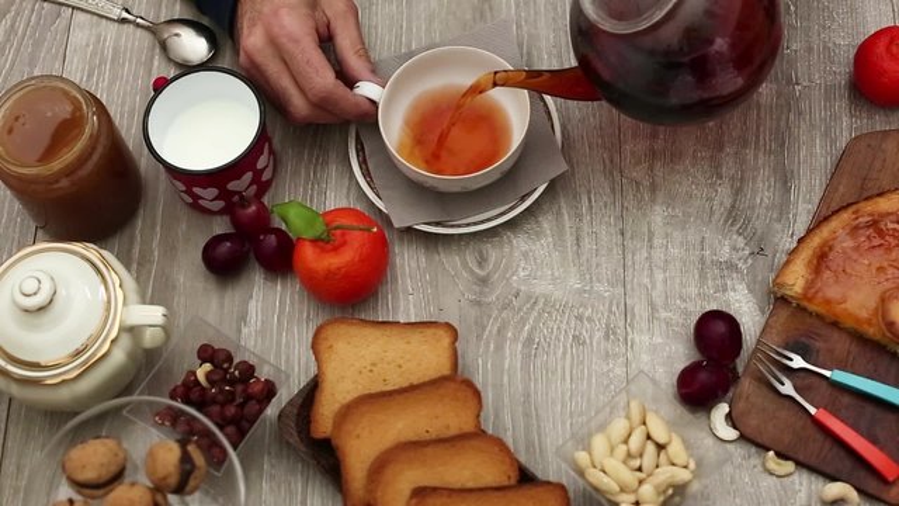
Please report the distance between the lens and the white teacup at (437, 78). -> around 113.8 cm
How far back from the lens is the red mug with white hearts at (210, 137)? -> around 110.3 cm
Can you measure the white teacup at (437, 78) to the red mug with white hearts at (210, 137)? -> around 16.3 cm
